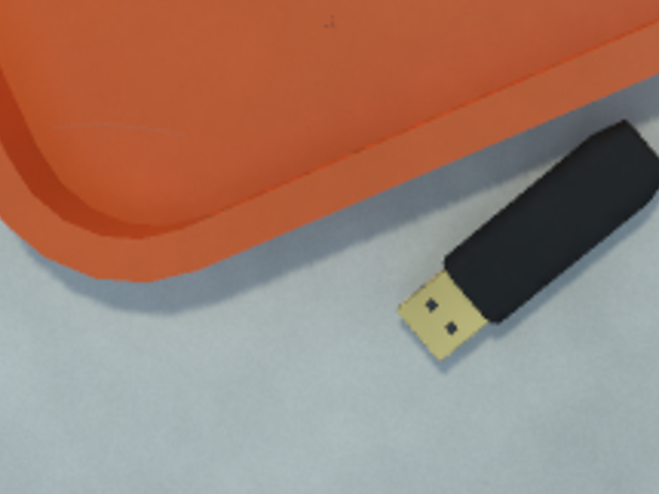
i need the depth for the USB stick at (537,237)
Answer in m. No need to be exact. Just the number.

0.25

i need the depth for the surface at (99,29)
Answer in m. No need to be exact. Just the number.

0.27

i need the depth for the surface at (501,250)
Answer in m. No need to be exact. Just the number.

0.25

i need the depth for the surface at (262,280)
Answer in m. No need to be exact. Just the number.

0.28

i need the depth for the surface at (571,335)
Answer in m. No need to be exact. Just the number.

0.26

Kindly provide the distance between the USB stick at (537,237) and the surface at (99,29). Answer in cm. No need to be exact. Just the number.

9

